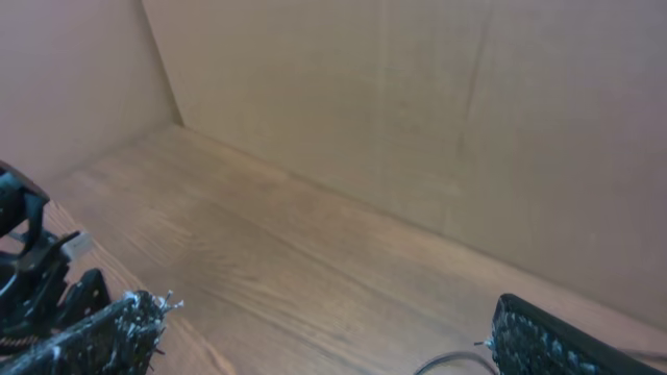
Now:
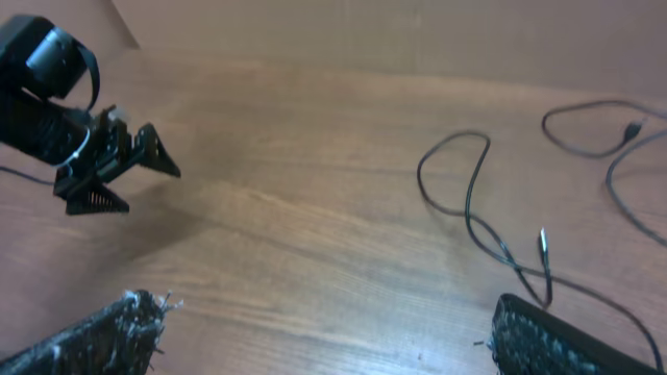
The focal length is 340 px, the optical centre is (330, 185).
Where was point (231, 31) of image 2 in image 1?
[265, 137]
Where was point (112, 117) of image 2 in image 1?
[67, 247]
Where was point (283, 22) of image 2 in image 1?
[314, 145]
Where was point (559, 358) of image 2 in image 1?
on the gripper
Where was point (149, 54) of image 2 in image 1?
[189, 135]
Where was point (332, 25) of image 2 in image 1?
[361, 162]
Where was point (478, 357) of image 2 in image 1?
out of view
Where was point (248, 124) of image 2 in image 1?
[244, 248]
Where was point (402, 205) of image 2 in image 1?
out of view
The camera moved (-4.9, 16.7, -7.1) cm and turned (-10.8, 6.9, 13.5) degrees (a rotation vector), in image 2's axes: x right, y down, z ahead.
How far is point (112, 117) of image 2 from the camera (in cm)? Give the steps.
Same point in image 1: (67, 247)
Lens distortion: small
Corrected for the turn = (67, 247) rotated by (10.8, -6.9, -13.5) degrees = (23, 254)
Shift in y = 254 - 117 = 137 px
Pixels from centre = 254 - 185 = 69 px
Depth = (focal length * move down - pixels from centre * move ahead) / shift = (340 * 16.7 - 69 * (-7.1)) / 137 = (5678 - (-489.9)) / 137 = 6167.9 / 137 = 45.0 cm
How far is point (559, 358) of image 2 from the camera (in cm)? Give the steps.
Same point in image 1: it moves with the camera, so can't triangulate
Estimated depth: about 7.0 cm
